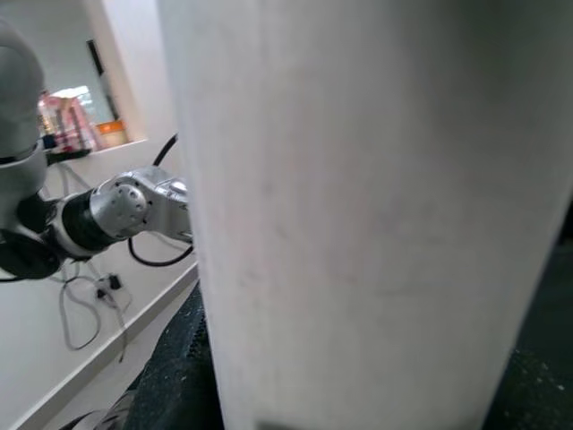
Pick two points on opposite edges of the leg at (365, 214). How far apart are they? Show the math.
Physical span ≈ 5.4 cm
Endpoints: (191, 214), (564, 214)
Span in pixels = 564 - 191 = 373 px
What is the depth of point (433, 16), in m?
0.039
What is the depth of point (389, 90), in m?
0.042
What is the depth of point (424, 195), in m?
0.046
